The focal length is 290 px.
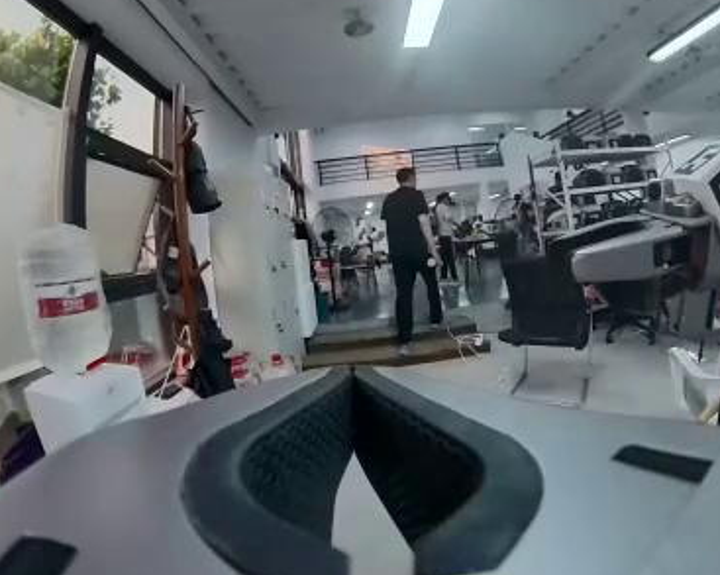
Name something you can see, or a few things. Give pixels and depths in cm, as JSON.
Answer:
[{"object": "stand", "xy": [177, 238], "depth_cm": 75.9}, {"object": "person", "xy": [411, 238], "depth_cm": 276.4}]

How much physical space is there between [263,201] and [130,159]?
952 millimetres

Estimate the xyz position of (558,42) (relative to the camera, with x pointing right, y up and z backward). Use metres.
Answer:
(2.012, 2.294, -1.960)

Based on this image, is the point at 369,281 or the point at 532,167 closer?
the point at 532,167

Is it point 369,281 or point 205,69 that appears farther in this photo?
point 369,281

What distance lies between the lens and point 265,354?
7.017ft

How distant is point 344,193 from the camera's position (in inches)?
163.46

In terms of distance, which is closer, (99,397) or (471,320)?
(99,397)

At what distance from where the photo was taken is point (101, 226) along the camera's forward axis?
142.5cm

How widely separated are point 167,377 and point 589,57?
4.96 metres

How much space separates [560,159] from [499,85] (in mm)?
1245

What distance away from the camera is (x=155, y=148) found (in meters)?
1.86

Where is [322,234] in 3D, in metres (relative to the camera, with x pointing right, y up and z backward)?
(-0.537, 0.750, -4.178)

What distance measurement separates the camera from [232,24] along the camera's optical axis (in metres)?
1.52

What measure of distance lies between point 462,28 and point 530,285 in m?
2.17

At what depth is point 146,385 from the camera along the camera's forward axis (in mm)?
1766

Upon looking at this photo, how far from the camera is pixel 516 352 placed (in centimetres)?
259.8

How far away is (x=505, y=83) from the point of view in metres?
2.83
